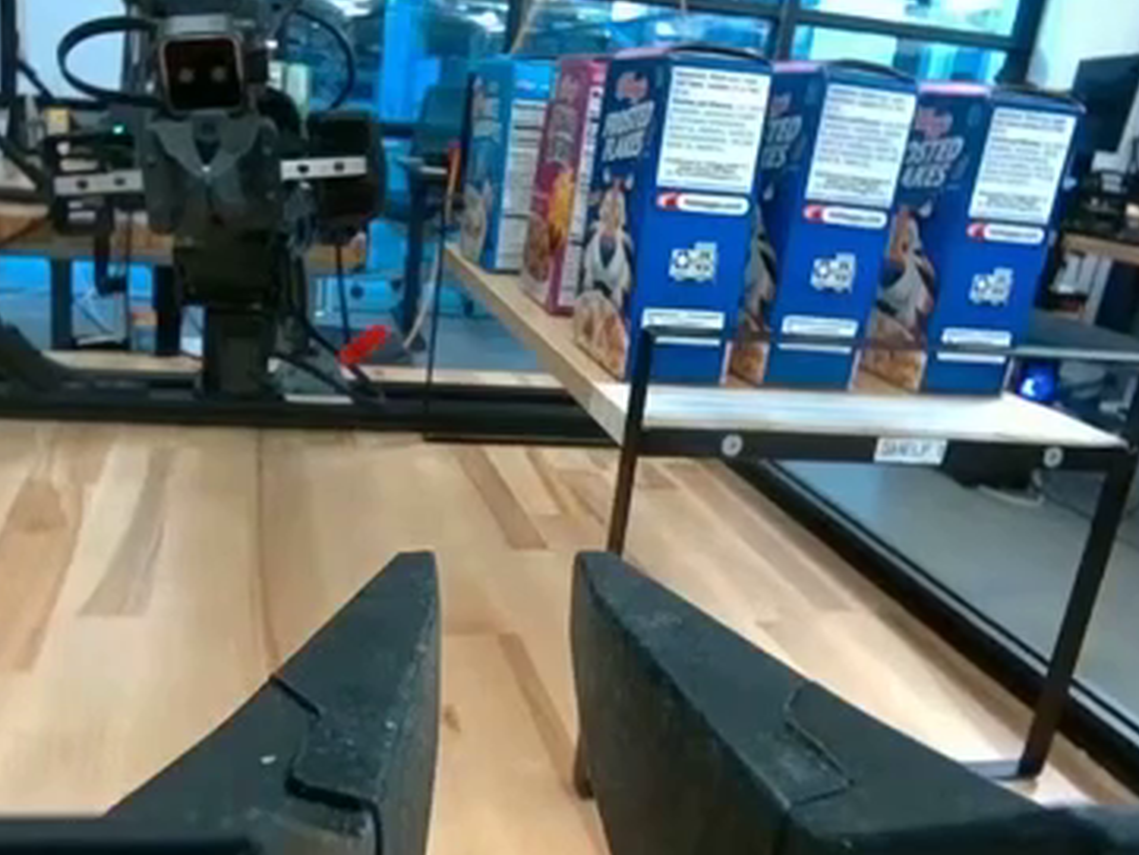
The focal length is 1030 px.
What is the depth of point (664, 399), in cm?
43.1
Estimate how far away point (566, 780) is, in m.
0.361
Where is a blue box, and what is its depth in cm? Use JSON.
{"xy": [992, 134], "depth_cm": 44.9}
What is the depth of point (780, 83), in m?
0.450
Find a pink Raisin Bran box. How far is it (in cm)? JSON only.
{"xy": [556, 219], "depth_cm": 59.0}
